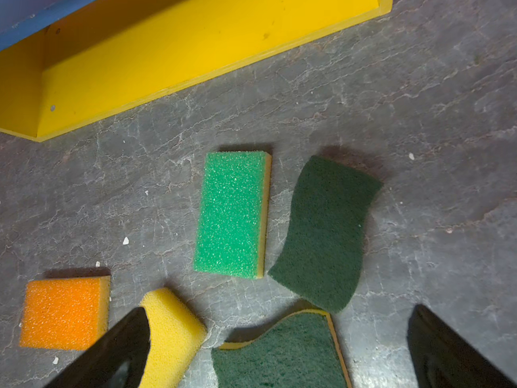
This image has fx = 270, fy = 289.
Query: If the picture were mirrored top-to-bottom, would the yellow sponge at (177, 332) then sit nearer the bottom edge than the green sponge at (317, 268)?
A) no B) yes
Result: A)
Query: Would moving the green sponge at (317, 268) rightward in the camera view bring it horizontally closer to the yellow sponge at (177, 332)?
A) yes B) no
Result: B)
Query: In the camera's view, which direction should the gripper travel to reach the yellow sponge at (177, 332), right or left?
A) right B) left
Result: B)
